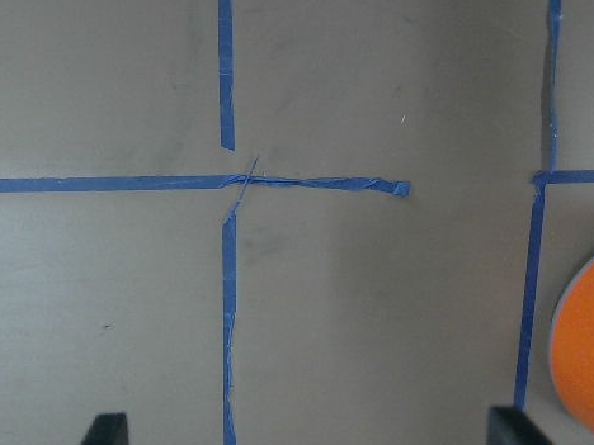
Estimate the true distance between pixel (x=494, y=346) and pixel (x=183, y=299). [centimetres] ~24.8 centimetres
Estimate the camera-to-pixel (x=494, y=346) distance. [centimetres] ~48.1 centimetres
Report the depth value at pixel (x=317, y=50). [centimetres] ~41.5 centimetres
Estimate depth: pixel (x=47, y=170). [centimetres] ~40.6 centimetres
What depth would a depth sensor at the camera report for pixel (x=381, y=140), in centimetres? ~43.5 centimetres
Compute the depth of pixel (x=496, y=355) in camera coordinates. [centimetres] ~48.3 centimetres
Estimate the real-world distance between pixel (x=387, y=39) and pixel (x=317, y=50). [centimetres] ~5.0 centimetres
